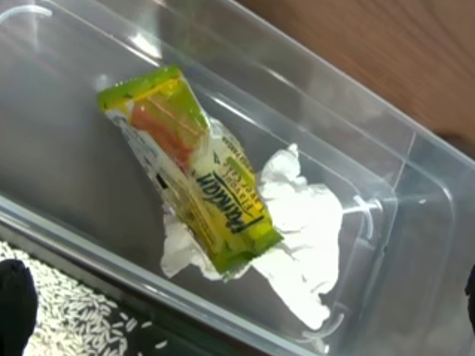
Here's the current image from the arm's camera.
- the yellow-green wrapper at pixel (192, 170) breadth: 5.7 centimetres
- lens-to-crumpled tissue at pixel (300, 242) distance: 29.6 centimetres
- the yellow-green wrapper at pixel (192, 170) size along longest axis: 12.9 centimetres
